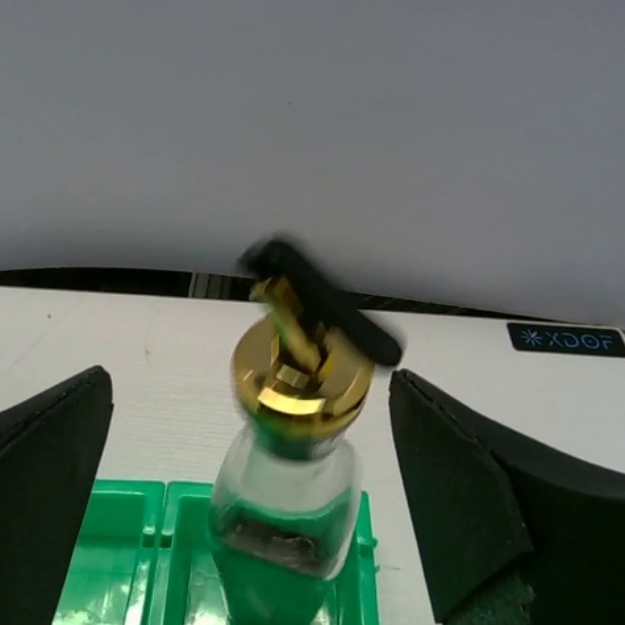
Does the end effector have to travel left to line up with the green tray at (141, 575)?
yes

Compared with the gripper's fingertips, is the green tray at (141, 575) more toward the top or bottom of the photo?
bottom

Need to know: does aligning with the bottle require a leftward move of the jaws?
no

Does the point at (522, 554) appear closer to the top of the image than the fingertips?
no

